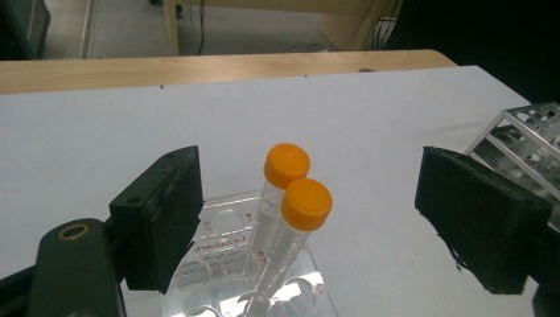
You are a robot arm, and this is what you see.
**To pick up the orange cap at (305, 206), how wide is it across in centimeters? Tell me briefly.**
Width-wise, the orange cap at (305, 206) comes in at 1.9 cm.

